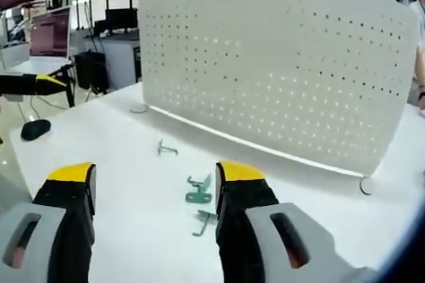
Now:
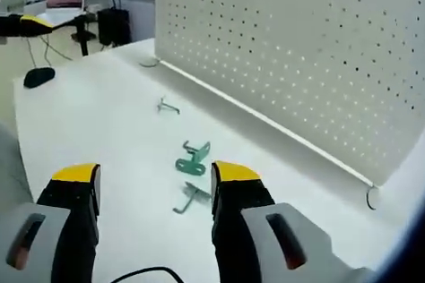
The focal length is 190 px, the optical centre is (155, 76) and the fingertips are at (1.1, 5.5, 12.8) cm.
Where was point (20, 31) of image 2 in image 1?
[35, 90]
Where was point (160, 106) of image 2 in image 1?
[160, 149]
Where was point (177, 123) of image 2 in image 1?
[177, 162]
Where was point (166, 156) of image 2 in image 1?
[172, 192]
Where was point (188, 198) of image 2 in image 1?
[203, 223]
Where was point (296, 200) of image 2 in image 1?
[298, 203]
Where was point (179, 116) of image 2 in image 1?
[178, 156]
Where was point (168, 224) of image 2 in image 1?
[184, 246]
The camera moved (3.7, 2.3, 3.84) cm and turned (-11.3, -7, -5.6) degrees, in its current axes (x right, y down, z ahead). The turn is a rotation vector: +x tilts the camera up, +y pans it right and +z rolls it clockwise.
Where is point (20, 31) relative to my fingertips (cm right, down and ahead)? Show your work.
Match in image 1: (35, 90)
Lens distortion: too large to triangulate
Depth ≈ 19.2 cm
Right of the camera ≈ -17.2 cm
Down from the camera ≈ -5.7 cm
From the fingertips = (right, down, depth) - fingertips = (-17.2, -5.7, 19.2) - (1.1, 5.5, 12.8) = (-18.3, -11.2, 6.4) cm
Would the fingertips close on that exact spot? no
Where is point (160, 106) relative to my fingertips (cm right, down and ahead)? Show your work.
Match in image 1: (160, 149)
Lens distortion: small
Without the rotation = (160, 149) rotated by (11.3, 7, 5.6) degrees = (177, 110)
Disparity in x = 177 - 160 = 17 px
Pixels from centre = 177 - 155 = 22 px
Depth = (focal length · move right - pixels from centre · move ahead) / disparity = (190 · 3.7 - 22 · 3.84) / 17 = (703 - 84.48) / 17 = 618.52 / 17 = 36.4 cm
Right of the camera = (x - centre x) · depth / focal length = (160 - 155) · 36.4 / 190 = 1.0 cm
Down from the camera = (y - centre y) · depth / focal length = (106 - 76) · 36.4 / 190 = 5.7 cm
From the fingertips = (right, down, depth) - fingertips = (1.0, 5.7, 36.4) - (1.1, 5.5, 12.8) = (-0.1, 0.2, 23.6) cm
Would the fingertips close on that exact spot? no
